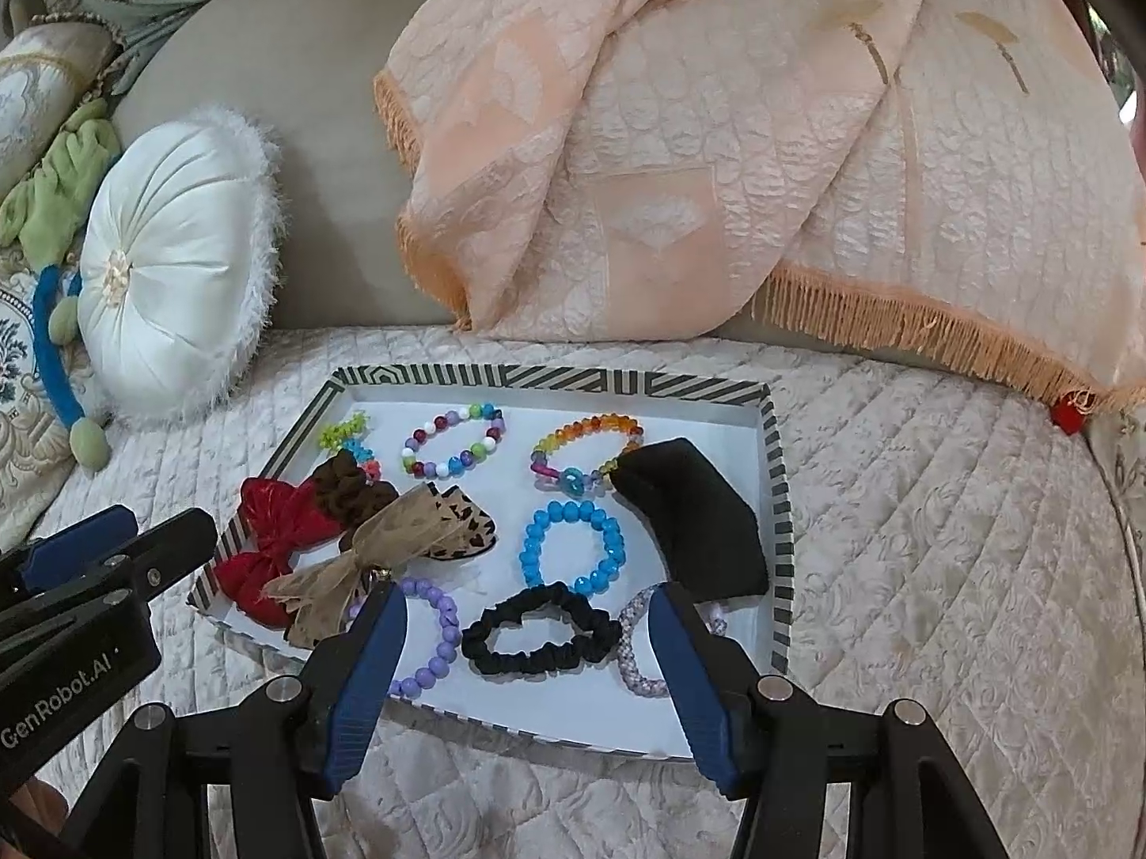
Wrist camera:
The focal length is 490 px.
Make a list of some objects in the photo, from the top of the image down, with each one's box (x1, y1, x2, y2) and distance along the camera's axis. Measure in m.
round white pillow: [78, 108, 280, 421], 0.362 m
white striped tray: [191, 364, 795, 759], 0.304 m
rainbow beaded bracelet: [402, 403, 506, 480], 0.322 m
rainbow beaded bracelet: [530, 414, 643, 498], 0.286 m
black fabric pouch: [611, 437, 769, 603], 0.217 m
brown scrunchie: [311, 449, 398, 538], 0.278 m
red hair bow: [214, 478, 344, 629], 0.294 m
beige hair bow: [263, 483, 468, 649], 0.248 m
blue beaded bracelet: [518, 500, 626, 596], 0.249 m
purple beaded bracelet: [349, 577, 461, 699], 0.226 m
black scrunchie: [460, 582, 622, 676], 0.216 m

